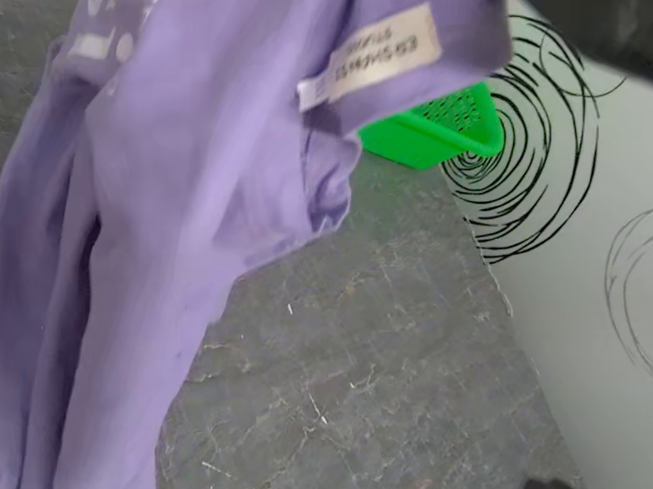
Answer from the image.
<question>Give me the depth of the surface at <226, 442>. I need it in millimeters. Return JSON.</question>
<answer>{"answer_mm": 447}</answer>
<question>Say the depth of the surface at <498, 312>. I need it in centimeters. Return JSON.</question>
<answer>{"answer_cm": 76.4}</answer>
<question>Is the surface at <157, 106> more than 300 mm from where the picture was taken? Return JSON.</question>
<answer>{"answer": false}</answer>
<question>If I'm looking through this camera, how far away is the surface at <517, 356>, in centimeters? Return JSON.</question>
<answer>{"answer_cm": 74.4}</answer>
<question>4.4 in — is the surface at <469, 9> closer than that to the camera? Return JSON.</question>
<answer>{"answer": false}</answer>
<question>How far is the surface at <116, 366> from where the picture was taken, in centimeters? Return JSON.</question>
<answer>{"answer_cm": 19.9}</answer>
